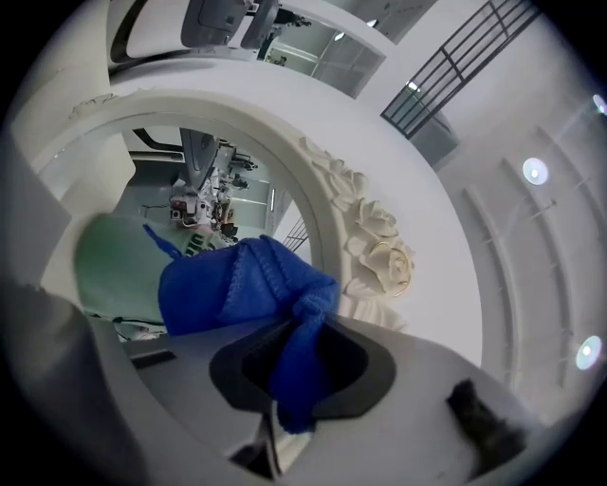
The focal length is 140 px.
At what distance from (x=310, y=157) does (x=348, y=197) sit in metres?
0.073

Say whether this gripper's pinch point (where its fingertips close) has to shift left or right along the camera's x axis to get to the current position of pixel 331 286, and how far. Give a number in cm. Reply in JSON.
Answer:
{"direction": "right", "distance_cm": 2.6}

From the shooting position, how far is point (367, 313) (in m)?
0.100

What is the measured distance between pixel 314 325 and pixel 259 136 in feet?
0.797

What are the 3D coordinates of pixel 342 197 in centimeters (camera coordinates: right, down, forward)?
(3.9, -4.8, 14.7)

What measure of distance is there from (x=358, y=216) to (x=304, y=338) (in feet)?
0.384

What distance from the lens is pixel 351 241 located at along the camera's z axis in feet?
0.425

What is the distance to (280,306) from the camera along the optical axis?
0.101 meters

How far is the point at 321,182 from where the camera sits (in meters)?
0.155

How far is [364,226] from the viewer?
0.133 m

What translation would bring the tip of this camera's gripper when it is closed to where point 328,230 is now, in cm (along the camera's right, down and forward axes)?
(2.9, -6.5, 3.5)

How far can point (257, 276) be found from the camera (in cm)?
10.5

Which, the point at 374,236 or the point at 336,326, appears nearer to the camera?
the point at 336,326

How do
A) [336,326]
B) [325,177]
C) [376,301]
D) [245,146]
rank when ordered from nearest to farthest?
[336,326]
[376,301]
[325,177]
[245,146]

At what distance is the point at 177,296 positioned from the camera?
0.094 m

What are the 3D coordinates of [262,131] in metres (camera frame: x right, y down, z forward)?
(-0.063, -0.161, 0.173)

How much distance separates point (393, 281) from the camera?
0.361 feet

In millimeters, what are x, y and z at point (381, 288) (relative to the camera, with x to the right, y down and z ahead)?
(63, 38, 110)

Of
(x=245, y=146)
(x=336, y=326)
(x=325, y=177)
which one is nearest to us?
(x=336, y=326)

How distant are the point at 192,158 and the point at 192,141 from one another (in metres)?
0.105

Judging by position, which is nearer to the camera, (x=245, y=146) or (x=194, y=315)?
(x=194, y=315)

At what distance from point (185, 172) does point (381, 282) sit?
41.31 inches

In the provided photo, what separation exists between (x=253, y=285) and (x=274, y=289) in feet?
0.053

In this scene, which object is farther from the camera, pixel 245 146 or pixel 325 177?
pixel 245 146

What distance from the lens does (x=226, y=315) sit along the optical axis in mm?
92

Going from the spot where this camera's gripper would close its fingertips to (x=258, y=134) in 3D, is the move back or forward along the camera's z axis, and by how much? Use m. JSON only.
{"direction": "forward", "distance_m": 0.072}

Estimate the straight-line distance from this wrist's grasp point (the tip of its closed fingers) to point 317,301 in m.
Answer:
0.021
